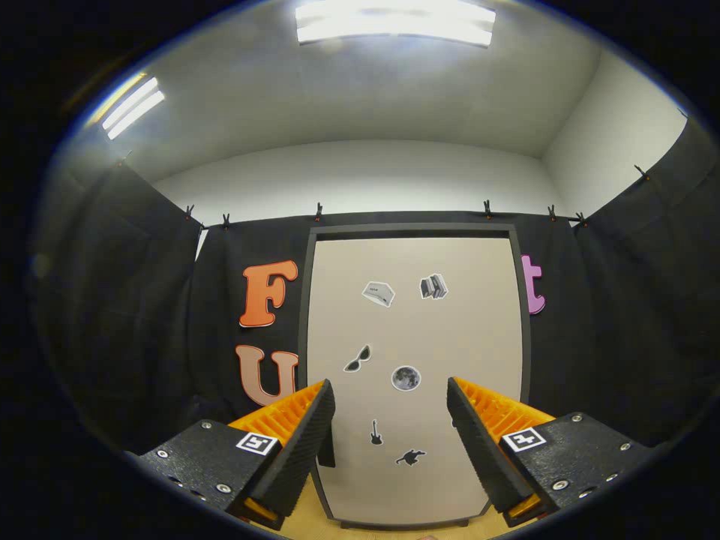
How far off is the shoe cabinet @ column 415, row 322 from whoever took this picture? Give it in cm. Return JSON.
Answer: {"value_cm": 34.2}
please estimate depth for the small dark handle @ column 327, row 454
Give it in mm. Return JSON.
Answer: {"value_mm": 281}
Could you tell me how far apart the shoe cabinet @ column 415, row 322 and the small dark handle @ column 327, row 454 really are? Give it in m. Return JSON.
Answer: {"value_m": 0.294}
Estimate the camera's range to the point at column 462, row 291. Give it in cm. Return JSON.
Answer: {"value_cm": 34.6}
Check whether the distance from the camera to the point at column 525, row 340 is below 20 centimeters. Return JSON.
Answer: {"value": false}
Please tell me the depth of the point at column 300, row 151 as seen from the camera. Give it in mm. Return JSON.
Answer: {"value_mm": 1573}
